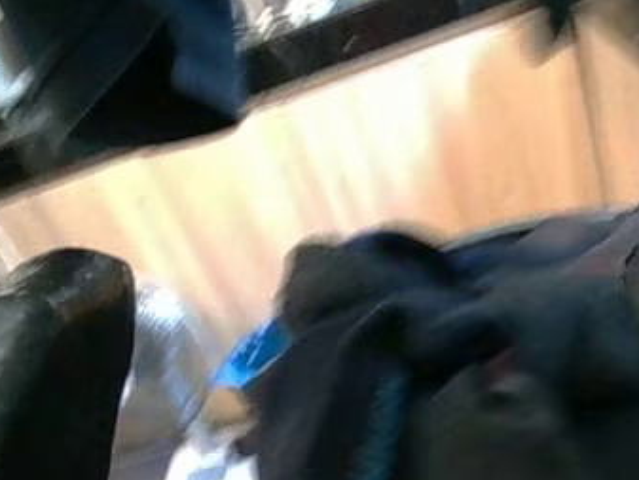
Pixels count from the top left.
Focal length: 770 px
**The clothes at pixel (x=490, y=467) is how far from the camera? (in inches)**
around 8.3 in

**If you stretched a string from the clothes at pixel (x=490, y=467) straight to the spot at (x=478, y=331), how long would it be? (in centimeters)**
around 4.6 cm

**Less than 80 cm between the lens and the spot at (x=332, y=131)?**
no

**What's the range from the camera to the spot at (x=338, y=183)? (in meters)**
around 1.241 m

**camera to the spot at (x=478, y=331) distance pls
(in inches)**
around 9.5 in

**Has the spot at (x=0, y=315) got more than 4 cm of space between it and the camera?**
yes

